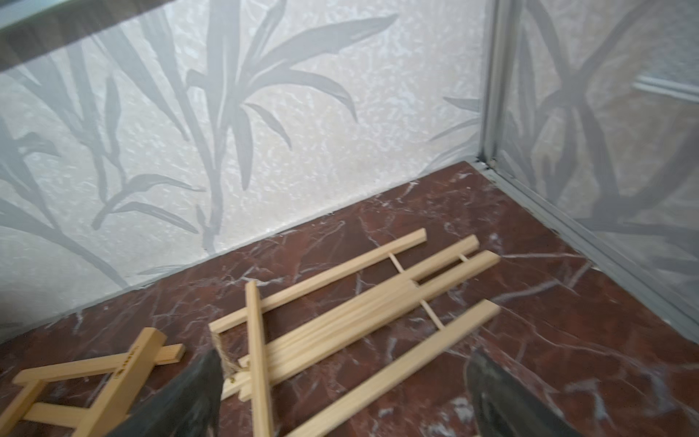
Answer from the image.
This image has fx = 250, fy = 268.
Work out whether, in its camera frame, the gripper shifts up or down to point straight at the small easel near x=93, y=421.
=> Down.
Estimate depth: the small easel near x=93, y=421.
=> 27.9cm.
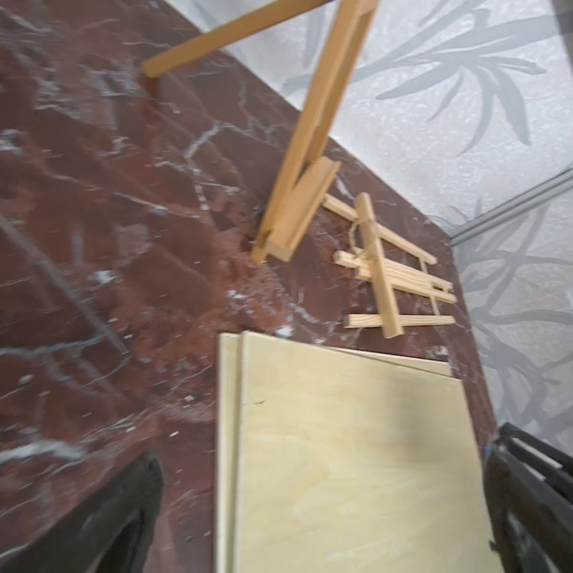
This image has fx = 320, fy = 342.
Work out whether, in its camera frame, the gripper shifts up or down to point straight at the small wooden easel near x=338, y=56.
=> Up.
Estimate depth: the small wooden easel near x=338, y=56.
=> 24.4cm.
